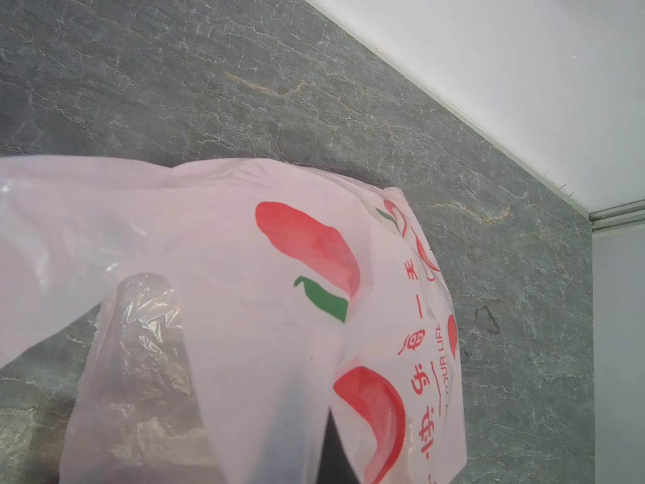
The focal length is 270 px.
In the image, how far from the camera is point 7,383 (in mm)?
195

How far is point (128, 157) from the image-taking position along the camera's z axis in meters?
0.26

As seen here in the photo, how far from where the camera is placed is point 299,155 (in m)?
0.34

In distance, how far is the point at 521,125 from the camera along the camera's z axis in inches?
19.95

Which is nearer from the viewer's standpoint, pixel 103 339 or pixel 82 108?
pixel 103 339

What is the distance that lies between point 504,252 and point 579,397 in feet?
0.76

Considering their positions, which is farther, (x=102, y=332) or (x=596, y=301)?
(x=596, y=301)

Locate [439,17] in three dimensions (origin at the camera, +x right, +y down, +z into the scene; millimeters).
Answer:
(170, -311, 408)

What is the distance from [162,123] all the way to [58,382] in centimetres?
24.6

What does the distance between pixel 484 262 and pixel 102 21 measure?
581 mm

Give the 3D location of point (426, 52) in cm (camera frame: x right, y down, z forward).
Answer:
(16.6, -28.9, 44.8)

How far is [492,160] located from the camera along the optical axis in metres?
0.50

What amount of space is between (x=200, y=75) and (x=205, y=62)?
0.81 inches

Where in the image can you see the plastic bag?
(245,293)

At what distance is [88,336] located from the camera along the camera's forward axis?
8.72 inches

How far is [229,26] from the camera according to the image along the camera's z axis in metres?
0.35

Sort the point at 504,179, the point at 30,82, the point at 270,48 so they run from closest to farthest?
the point at 30,82 < the point at 270,48 < the point at 504,179

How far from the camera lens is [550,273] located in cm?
49.5
